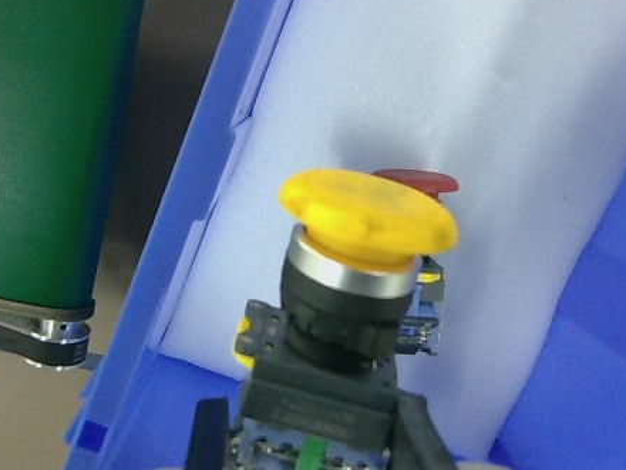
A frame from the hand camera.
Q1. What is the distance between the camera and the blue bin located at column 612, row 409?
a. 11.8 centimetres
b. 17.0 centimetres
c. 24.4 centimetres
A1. c

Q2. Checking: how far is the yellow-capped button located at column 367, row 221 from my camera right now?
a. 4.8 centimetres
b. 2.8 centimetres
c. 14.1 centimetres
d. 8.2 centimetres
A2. c

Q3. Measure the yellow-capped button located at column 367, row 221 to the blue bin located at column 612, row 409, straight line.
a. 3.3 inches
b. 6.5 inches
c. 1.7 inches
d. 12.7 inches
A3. b

